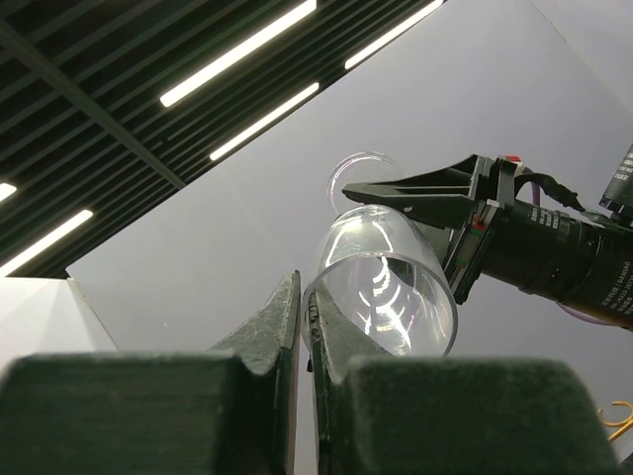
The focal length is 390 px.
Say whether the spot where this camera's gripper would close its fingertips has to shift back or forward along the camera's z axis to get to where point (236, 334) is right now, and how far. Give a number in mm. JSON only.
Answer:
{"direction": "back", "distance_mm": 57}

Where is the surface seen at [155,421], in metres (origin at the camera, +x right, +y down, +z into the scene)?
(-0.012, 0.014, 0.031)

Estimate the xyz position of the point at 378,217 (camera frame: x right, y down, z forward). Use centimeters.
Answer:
(3.0, -1.0, 17.2)

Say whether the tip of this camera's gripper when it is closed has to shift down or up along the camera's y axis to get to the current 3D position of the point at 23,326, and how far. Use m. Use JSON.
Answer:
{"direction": "down", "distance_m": 0.113}

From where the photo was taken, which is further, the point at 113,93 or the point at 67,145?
the point at 67,145

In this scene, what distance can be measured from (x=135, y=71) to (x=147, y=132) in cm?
59.6

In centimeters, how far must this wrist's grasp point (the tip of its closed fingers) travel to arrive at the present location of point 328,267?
2.1

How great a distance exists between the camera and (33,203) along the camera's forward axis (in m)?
2.437

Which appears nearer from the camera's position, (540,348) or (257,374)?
(257,374)

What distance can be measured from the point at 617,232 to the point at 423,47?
0.805 metres

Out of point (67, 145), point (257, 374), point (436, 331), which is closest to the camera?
point (257, 374)

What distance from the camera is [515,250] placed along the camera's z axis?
0.788ft

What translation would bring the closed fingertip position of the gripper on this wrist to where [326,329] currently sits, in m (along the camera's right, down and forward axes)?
(0.006, 0.003, -0.053)

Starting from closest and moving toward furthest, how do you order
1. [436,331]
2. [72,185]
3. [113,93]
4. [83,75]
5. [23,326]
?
[436,331] → [23,326] → [83,75] → [113,93] → [72,185]

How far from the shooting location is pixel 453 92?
0.879 metres

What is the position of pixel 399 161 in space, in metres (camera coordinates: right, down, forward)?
(0.198, -0.173, 0.857)

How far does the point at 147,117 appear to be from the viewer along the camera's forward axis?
2.437 metres

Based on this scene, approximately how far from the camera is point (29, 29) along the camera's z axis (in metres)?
1.518

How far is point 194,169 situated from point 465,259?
334.5 cm

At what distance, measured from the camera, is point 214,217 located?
0.842 metres

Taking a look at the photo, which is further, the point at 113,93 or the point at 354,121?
the point at 113,93

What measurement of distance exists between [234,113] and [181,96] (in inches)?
28.25

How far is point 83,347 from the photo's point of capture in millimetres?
691

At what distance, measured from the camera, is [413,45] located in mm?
901

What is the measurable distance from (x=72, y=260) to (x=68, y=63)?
189.8 cm

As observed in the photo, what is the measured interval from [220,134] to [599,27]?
9.170 feet

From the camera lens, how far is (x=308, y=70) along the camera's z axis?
129.03 inches
